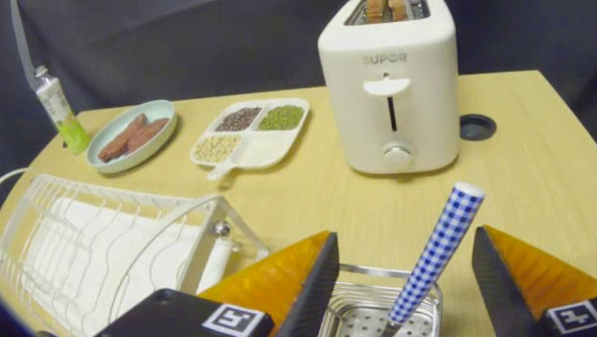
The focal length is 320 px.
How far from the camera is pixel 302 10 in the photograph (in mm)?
501

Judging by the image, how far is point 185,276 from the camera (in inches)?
7.50

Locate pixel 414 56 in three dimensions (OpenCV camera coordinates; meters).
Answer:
(0.082, -0.094, 0.210)

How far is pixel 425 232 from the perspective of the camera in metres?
0.254

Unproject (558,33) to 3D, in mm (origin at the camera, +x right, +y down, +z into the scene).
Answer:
(445, -264, 375)

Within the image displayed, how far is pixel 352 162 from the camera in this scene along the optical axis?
0.319 meters

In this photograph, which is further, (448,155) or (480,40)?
(480,40)

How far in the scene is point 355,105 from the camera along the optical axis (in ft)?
0.853

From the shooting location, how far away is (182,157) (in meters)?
0.472

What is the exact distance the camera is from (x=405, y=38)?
0.207m

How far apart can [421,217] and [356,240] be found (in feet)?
0.202

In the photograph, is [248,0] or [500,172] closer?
[500,172]

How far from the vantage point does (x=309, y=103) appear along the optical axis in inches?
19.27

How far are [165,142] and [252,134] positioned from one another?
7.56 inches

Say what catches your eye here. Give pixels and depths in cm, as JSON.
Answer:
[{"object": "spoon", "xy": [425, 278], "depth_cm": 10.2}, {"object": "bench", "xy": [557, 193], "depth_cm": 22.1}]

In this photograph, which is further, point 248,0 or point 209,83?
point 209,83

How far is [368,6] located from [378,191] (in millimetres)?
209

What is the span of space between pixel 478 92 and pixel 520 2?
0.225 m
